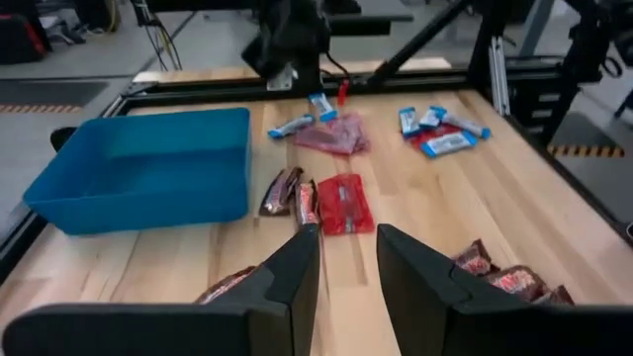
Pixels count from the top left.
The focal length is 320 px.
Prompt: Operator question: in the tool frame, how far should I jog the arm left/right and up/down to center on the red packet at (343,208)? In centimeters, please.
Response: Right by 2.0 cm, then down by 12.0 cm.

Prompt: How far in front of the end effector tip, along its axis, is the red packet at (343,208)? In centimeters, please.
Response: Roughly 28.4 cm.

